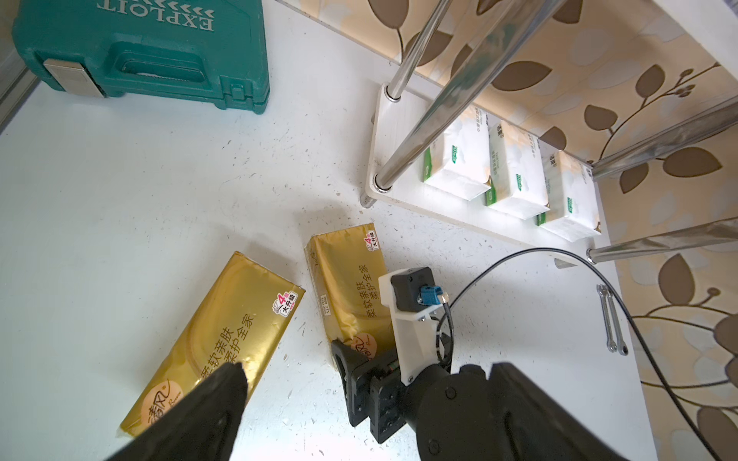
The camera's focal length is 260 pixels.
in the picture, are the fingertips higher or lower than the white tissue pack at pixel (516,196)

lower

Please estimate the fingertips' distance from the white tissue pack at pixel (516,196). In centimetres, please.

38.3 cm

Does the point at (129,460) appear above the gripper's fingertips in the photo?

no

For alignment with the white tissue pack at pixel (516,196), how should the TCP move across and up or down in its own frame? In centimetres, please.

right by 22.5 cm; down by 4.4 cm

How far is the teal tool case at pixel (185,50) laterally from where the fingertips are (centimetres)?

left by 22.8 cm

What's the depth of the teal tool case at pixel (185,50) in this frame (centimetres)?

32.2 cm

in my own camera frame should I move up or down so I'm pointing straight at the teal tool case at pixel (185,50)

up

